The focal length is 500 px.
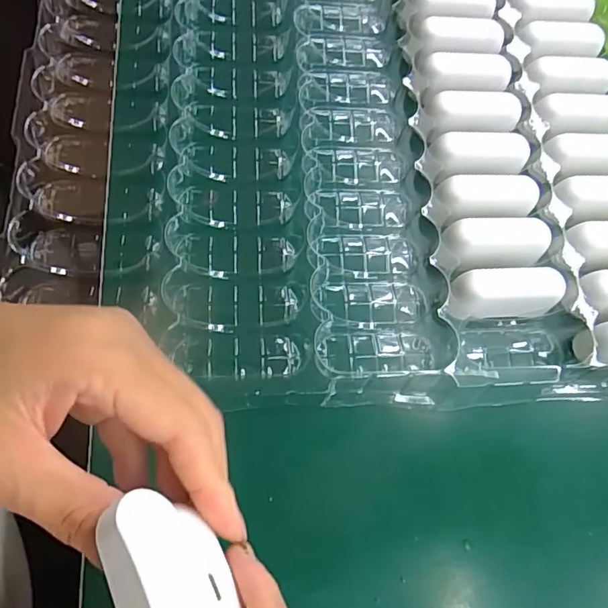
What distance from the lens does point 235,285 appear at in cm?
27.7

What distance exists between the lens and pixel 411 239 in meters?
0.305

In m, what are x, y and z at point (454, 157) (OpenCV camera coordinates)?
(0.091, -0.089, 0.301)

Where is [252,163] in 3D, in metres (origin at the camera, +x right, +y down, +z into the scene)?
(-0.032, -0.087, 0.306)

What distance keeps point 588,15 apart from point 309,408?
0.337 meters

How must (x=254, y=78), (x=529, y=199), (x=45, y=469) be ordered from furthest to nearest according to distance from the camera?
(x=254, y=78)
(x=529, y=199)
(x=45, y=469)

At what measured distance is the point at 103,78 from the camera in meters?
0.306

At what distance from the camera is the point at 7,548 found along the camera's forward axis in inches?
12.48

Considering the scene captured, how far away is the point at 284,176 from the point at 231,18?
12.3 cm

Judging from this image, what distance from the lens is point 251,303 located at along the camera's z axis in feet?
0.904

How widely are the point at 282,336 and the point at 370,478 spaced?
3.42 inches

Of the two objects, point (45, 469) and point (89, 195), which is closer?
point (45, 469)

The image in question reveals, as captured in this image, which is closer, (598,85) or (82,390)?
(82,390)

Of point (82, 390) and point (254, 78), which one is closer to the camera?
point (82, 390)

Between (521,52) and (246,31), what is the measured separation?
185mm

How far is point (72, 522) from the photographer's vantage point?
14.7cm

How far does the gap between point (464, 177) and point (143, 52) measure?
21.3 centimetres

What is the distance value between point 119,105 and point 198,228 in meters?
0.097

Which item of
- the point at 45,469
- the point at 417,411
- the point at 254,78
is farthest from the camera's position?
the point at 254,78

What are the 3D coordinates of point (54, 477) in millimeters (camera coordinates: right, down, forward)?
(-75, 52, 150)

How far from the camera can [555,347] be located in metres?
0.288

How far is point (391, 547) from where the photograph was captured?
247mm

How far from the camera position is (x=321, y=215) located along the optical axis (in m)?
0.300
